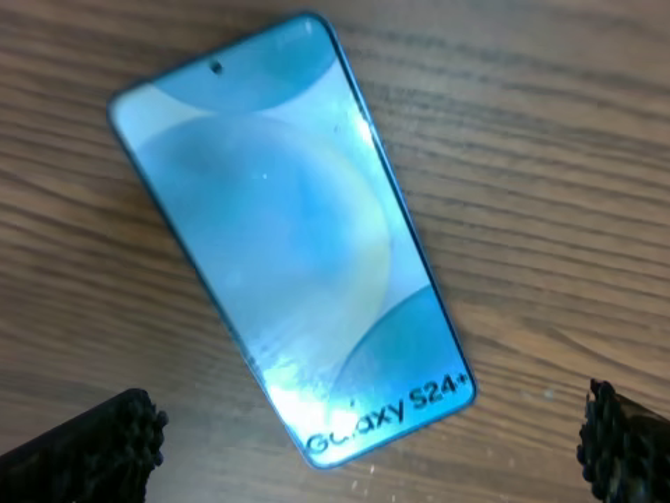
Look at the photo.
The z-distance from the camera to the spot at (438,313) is 169 millimeters.
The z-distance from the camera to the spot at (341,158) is 151 millimeters.
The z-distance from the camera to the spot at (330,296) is 165 millimeters.
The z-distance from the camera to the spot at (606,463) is 84 millimeters.
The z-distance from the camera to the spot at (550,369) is 189 millimeters.
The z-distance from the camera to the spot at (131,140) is 146 millimeters.
